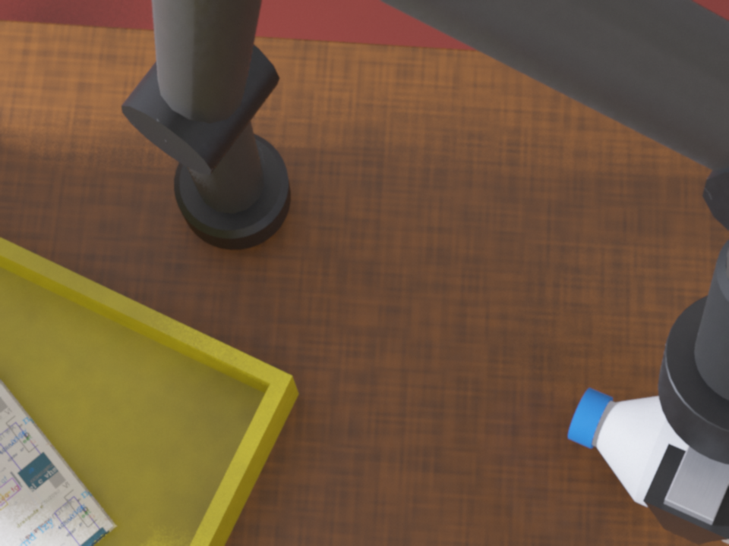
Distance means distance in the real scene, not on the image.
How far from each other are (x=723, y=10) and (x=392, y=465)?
1.207 meters

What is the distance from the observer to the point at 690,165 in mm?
702

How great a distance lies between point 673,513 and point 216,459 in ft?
0.936

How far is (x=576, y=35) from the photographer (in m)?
0.301

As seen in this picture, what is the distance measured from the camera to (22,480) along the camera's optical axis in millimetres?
638

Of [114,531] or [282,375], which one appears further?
[114,531]

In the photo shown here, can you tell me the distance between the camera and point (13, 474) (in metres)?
0.639

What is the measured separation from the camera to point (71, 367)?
0.664m

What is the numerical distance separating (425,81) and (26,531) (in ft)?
1.215

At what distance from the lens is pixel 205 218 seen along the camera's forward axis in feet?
2.145

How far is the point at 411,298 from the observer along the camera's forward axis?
0.679 m

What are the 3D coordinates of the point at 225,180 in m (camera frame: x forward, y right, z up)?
(0.596, -0.076, 0.051)

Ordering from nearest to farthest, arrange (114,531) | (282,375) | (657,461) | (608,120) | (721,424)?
(721,424) → (657,461) → (282,375) → (114,531) → (608,120)

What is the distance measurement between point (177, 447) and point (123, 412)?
3.9 centimetres

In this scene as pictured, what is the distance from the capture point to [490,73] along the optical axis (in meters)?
0.716

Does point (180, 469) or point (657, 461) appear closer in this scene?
point (657, 461)

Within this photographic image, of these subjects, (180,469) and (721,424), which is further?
(180,469)

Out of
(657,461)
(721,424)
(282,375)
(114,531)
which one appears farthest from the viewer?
(114,531)

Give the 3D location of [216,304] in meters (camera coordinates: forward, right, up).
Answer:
(0.677, -0.092, -0.020)

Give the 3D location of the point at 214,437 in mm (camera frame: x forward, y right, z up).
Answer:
(655, -90, -98)

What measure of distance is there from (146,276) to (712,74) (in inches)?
17.45

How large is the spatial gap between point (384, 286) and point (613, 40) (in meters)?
0.390

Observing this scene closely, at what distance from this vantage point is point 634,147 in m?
0.705
